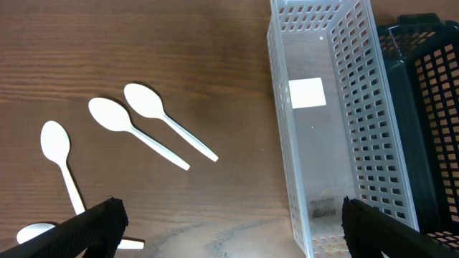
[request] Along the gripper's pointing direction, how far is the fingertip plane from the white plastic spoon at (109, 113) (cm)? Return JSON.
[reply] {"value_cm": 24}
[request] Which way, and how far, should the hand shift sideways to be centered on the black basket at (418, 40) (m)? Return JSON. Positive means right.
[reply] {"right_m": 0.27}
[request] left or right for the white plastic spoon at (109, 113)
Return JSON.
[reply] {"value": "left"}
